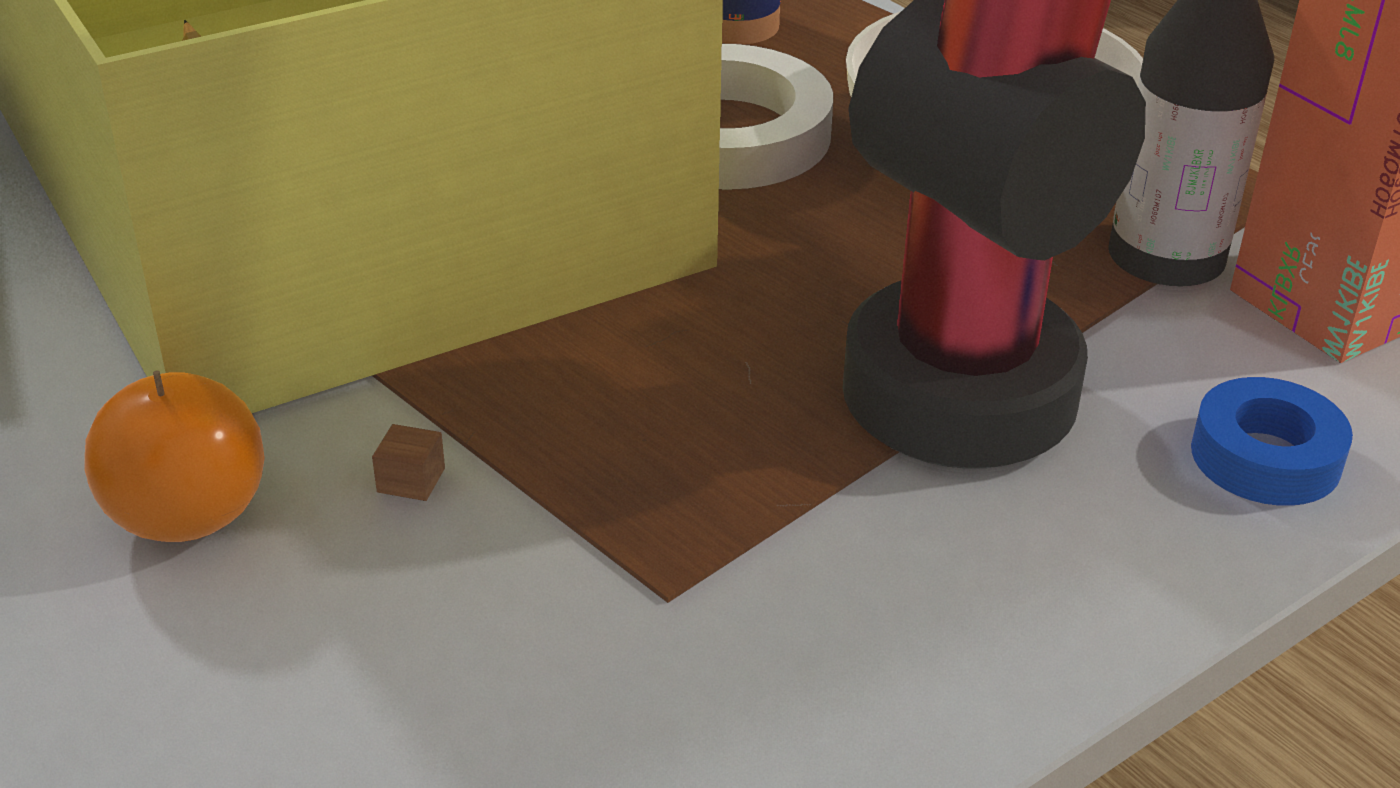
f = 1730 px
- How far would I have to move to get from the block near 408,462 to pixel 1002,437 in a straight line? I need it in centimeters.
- 23.7 cm.
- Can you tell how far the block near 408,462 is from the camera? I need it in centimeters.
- 68.2 cm.
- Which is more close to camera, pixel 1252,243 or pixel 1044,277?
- Pixel 1044,277.
